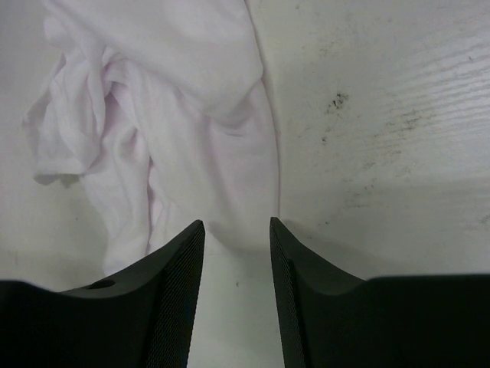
The cloth at (151, 110) lies to the gripper's left.
Looking through the camera, the cloth at (151, 110) is about 0.187 metres away.
